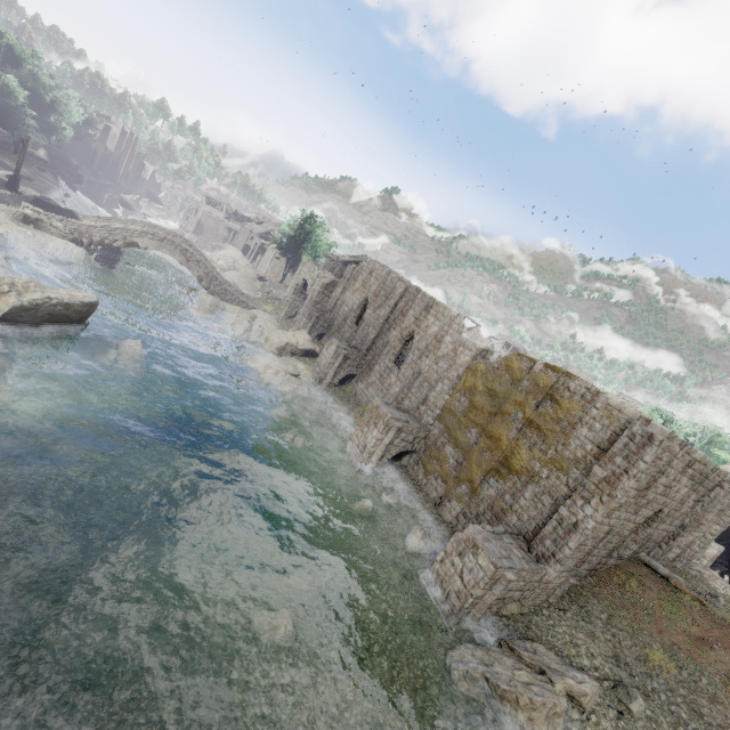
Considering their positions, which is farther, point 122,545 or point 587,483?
point 587,483

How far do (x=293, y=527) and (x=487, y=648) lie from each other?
26.8ft

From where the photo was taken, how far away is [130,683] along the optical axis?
8141mm

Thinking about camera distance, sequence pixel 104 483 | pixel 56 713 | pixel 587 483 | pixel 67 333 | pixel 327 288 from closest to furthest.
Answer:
pixel 56 713
pixel 104 483
pixel 587 483
pixel 67 333
pixel 327 288

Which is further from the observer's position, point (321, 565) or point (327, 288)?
point (327, 288)

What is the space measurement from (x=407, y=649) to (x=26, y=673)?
9869 millimetres

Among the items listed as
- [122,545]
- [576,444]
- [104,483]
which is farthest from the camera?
[576,444]

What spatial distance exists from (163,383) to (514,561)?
19570 mm

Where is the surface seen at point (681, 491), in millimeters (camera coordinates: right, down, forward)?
(14566, 5800, 16797)

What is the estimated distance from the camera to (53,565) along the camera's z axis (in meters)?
9.67

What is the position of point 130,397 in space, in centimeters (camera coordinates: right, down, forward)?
(-1170, 162, 1822)

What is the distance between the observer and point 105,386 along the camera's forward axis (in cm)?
1802

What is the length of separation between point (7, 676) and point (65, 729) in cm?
159

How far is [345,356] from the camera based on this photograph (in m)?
28.9

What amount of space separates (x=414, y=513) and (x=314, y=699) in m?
10.1

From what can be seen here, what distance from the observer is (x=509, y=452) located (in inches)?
696

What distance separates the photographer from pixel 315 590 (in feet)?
41.8

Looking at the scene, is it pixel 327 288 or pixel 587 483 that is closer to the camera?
pixel 587 483

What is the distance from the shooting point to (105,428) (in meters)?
15.4

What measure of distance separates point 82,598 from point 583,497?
16.6 m

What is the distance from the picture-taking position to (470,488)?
60.2 ft

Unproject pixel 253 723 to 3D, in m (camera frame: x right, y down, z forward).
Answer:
(-2.59, 8.35, 8.49)

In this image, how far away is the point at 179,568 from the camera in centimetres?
1132
